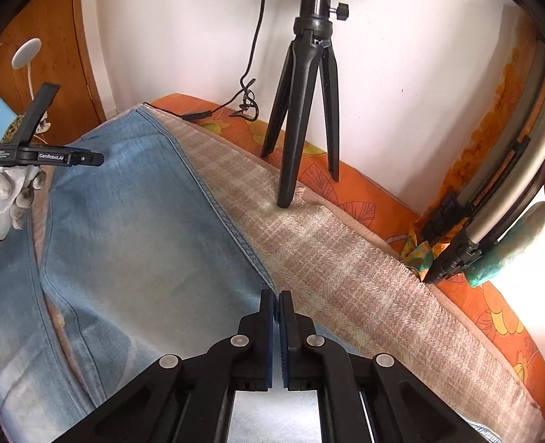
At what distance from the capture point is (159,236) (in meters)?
0.20

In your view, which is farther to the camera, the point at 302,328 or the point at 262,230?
the point at 262,230

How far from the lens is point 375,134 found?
23.1cm

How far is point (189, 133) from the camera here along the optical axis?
317 mm

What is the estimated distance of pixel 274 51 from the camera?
0.822 feet

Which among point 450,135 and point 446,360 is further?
point 450,135

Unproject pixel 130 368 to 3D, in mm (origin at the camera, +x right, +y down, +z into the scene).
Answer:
(-110, 110, 121)

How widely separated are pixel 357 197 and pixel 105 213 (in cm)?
29.5

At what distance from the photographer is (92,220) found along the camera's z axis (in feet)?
0.67

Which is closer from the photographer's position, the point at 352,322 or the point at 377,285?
the point at 352,322

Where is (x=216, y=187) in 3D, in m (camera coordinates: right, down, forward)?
(-0.060, -0.037, 0.241)

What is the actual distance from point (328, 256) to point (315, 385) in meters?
0.14

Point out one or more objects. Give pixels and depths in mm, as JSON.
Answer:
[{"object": "light blue denim pants", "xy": [140, 239], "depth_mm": 195}]

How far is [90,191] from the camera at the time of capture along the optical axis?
0.23 metres

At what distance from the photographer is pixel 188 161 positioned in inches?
10.50

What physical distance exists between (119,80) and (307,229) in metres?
1.24

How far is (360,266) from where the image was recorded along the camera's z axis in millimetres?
190

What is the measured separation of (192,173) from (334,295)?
0.657 ft
